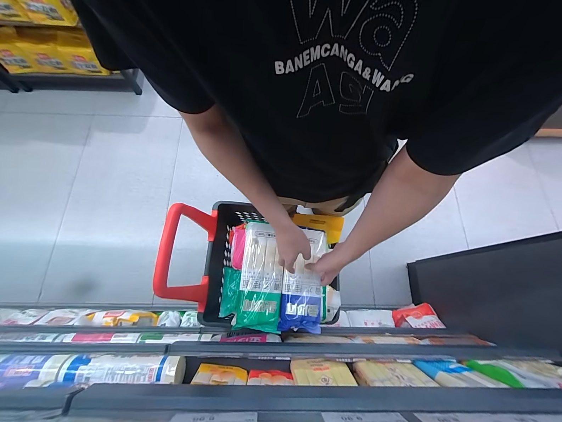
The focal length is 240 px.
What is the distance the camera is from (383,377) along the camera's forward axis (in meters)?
0.509

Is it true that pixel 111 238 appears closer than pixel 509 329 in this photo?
No

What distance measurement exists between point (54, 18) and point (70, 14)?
0.110 m

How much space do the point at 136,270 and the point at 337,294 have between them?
4.163ft

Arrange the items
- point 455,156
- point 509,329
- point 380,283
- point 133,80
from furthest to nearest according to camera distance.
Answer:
point 133,80
point 380,283
point 509,329
point 455,156

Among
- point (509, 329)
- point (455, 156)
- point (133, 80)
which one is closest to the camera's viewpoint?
point (455, 156)

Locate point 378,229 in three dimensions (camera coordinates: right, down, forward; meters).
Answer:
(0.159, 0.031, 0.390)

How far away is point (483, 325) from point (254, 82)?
114.1 centimetres

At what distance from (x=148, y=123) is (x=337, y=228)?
1.593 m

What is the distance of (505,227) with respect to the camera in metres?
1.633

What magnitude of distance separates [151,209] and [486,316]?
5.898ft

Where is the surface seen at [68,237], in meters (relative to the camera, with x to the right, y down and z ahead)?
(-1.304, 0.164, 1.474)

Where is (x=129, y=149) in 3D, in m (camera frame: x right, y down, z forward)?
(-1.036, -0.422, 1.637)

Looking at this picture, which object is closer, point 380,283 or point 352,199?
point 352,199

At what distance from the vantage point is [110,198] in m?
1.519

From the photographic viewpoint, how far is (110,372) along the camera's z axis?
51.8 cm

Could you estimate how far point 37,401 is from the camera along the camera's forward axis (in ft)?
0.990

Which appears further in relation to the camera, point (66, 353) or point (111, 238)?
point (111, 238)

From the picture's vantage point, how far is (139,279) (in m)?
1.452

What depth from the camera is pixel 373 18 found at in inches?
7.33

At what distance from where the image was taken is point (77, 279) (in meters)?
1.366

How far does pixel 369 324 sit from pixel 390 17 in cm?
119.3

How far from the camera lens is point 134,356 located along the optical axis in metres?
0.552
